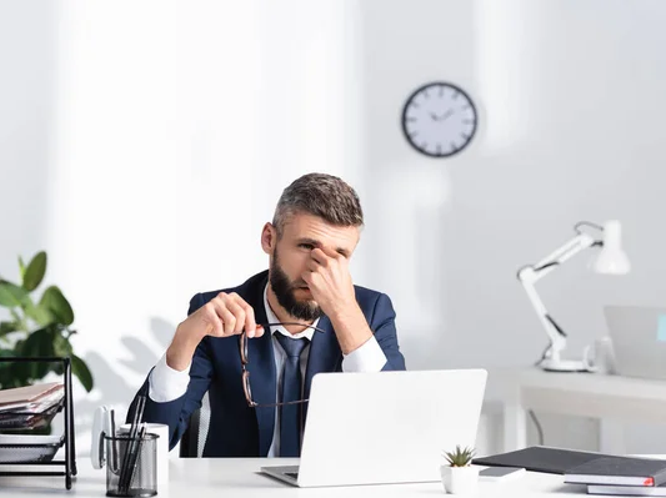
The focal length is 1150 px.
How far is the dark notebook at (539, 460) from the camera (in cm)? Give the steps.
Opposite edges: (472, 461), (607, 455)
Physical span: about 25.0 cm
Span in the image = sqrt((607 - 472)^2 + (461 - 455)^2) = 135 px
Distance = focal length * physical span / span in the image = 1150 * 25.0 / 135 = 213.0 cm
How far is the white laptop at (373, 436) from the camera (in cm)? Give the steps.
Opposite edges: (261, 471), (486, 372)
Physical span: about 39.9 cm
Span in the image = sqrt((486 - 261)^2 + (471 - 372)^2) = 246 px
Distance = focal length * physical span / span in the image = 1150 * 39.9 / 246 = 186.5 cm
